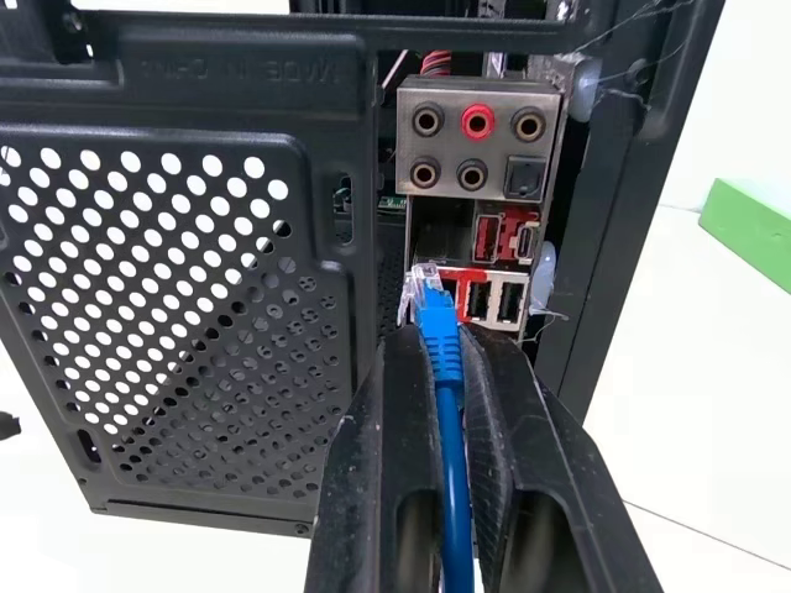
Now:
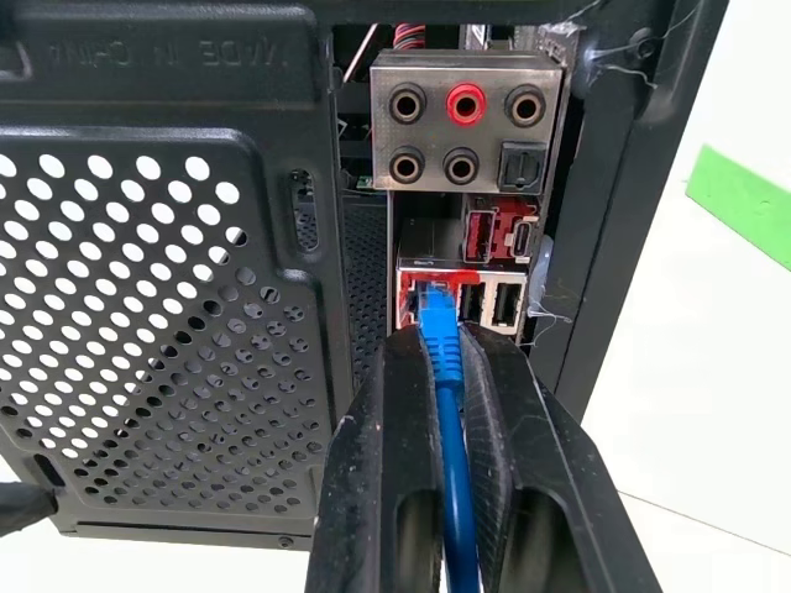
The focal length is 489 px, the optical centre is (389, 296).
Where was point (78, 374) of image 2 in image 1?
[128, 352]
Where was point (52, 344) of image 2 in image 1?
[108, 322]
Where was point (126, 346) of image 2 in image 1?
[174, 327]
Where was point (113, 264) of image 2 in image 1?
[171, 251]
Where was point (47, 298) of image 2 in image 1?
[110, 279]
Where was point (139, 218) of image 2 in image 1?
[199, 209]
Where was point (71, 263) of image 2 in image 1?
[135, 249]
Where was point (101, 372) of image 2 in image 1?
[149, 351]
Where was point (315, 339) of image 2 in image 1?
[344, 326]
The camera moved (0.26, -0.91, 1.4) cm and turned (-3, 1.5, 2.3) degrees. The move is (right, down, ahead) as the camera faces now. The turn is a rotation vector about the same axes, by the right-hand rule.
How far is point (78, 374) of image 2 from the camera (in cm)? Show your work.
Same point in image 1: (128, 352)
Lens distortion: small
Corrected for the turn = (128, 352) rotated by (3, -1.5, -2.3) degrees = (115, 338)
Parallax in x = 115 - 78 = 37 px
Pixels from centre = 115 - 389 = -274 px
Depth = (focal length * move right - pixels from centre * move ahead) / parallax = (489 * 0.26 - (-274) * 1.4) / 37 = (127.14 - (-383.6)) / 37 = 510.74 / 37 = 13.8 cm
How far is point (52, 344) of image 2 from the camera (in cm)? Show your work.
Same point in image 1: (108, 322)
Lens distortion: small
Corrected for the turn = (108, 322) rotated by (3, -1.5, -2.3) degrees = (92, 308)
Parallax in x = 92 - 52 = 40 px
Pixels from centre = 92 - 389 = -297 px
Depth = (focal length * move right - pixels from centre * move ahead) / parallax = (489 * 0.26 - (-297) * 1.4) / 40 = (127.14 - (-415.8)) / 40 = 542.94 / 40 = 13.6 cm
